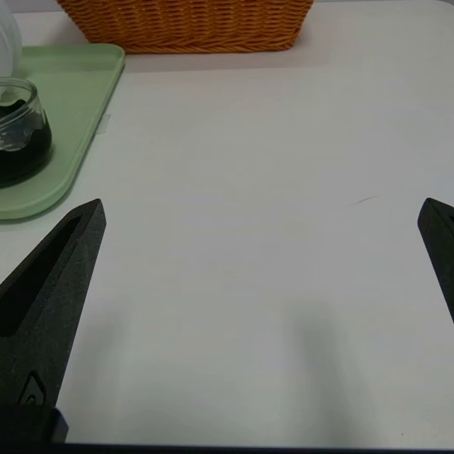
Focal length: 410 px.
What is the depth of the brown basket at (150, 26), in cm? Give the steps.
True size ~ 23.0 cm
Opposite edges: (78, 26), (301, 26)
Size in pixels = 301 - 78 = 223 px
Depth = focal length * true size / size in pixels = 410 * 23.0 / 223 = 42.3 cm
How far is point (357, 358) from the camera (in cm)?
19.2
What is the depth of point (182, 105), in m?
0.362
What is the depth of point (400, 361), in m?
0.190
